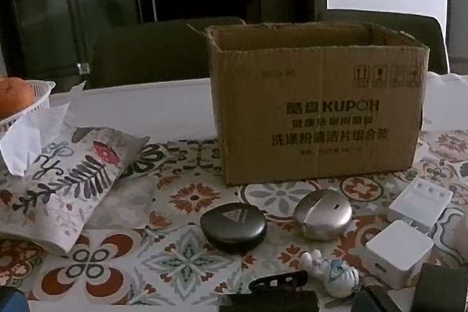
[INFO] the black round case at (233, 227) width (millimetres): 54
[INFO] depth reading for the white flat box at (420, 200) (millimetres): 343
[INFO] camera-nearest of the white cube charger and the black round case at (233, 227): white cube charger
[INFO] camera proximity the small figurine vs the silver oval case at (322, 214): small figurine
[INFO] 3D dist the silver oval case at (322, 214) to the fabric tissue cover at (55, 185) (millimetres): 250
